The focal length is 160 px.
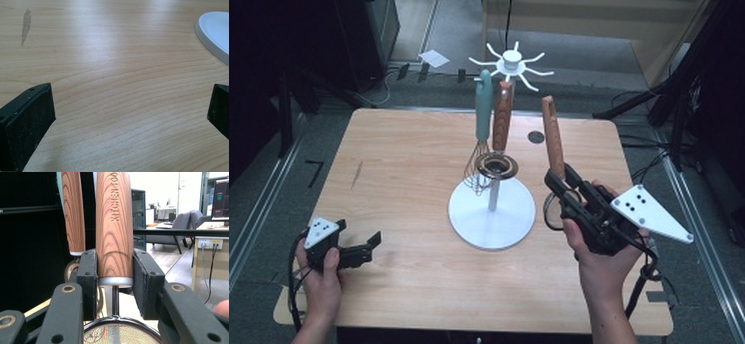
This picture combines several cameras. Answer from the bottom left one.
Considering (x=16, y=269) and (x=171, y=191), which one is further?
(x=171, y=191)

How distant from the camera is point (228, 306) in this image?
0.255 feet

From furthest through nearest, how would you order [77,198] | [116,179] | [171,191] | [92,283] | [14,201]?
[171,191] > [14,201] > [77,198] > [116,179] > [92,283]

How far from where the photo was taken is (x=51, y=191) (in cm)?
128.4

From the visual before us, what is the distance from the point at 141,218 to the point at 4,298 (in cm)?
178.5

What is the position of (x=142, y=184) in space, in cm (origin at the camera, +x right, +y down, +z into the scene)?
(75.5, -200.4, 453.2)

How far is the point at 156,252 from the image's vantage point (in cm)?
334.0

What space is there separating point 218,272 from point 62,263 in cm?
133.8

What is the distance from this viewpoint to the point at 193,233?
1.070 m

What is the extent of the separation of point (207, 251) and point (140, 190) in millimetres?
1017

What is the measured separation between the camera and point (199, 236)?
1.066 metres

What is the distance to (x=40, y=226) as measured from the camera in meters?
1.252

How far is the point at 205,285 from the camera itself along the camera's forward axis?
6.239 ft

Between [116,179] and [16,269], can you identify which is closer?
[116,179]

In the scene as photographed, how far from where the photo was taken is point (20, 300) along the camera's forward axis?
1202 millimetres

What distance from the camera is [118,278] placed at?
0.311 ft

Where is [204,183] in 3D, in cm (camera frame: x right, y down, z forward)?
(197.7, -165.3, 373.1)

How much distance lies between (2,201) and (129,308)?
3.392 ft

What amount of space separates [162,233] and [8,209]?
3.401 ft

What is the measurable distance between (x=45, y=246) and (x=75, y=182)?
49.38 inches

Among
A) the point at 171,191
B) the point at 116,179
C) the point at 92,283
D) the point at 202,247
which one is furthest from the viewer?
the point at 171,191

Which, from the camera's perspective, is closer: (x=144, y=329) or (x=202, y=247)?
(x=144, y=329)

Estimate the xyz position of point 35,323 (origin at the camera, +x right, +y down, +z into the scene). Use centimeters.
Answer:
(-3.2, 2.7, 6.5)
